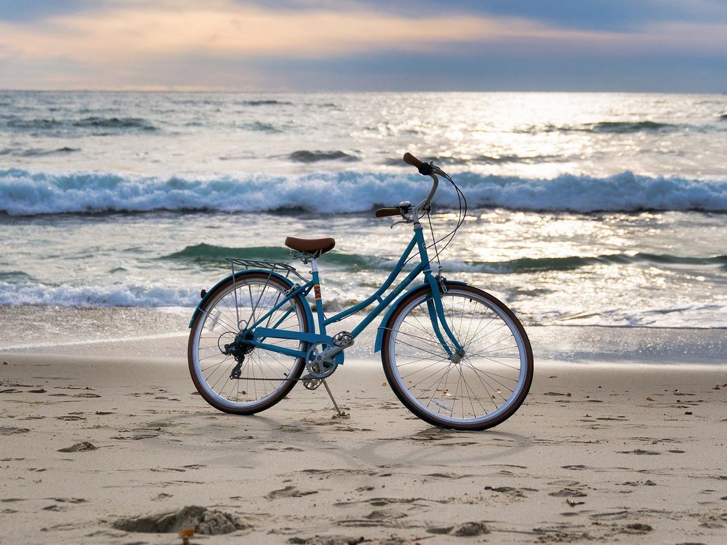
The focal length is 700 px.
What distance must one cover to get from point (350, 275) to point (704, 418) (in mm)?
5650

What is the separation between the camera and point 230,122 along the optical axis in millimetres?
35397

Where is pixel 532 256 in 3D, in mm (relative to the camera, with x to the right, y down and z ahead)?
(2552, -242, 10543)

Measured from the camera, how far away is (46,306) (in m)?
7.28

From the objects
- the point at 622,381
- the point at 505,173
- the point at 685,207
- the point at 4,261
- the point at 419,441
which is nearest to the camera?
the point at 419,441

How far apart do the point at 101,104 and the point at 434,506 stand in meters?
48.5

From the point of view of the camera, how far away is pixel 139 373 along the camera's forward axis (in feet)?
16.0

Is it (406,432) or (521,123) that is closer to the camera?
(406,432)

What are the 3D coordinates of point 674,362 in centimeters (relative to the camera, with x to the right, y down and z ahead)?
(242, 70, 541)

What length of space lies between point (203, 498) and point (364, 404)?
171 centimetres

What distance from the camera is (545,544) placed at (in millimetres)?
2304

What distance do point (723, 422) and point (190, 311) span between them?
5.02 metres

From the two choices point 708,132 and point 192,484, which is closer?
point 192,484

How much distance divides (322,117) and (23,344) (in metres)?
35.4

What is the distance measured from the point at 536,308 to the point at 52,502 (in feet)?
18.9

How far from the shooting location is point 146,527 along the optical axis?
7.88ft

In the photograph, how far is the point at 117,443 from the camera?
332cm

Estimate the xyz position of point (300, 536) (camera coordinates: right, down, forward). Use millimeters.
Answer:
(-209, 880, 2332)

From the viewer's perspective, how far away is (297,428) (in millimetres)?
3708

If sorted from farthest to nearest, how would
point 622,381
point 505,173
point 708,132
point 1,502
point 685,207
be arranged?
point 708,132
point 505,173
point 685,207
point 622,381
point 1,502

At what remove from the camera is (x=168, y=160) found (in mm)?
23599

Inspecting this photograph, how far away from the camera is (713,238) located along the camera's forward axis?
12.7 m

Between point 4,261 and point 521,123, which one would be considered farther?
point 521,123
